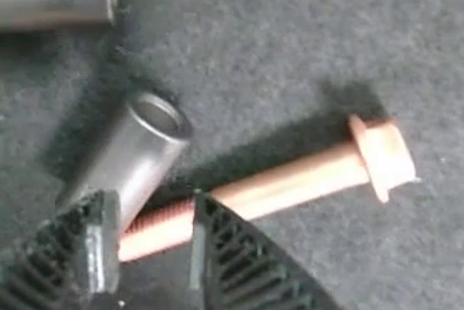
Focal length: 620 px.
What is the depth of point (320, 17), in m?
0.135
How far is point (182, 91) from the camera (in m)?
0.143
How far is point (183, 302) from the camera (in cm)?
17.4
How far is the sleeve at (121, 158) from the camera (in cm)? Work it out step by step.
Actual size ≈ 1.8 cm
Edges: (95, 140), (159, 185)
Size in pixels = √((159 - 95)² + (185 - 140)²) = 78 px
Depth = focal length · actual size / size in pixels = 620 · 1.8 / 78 = 14.3 cm
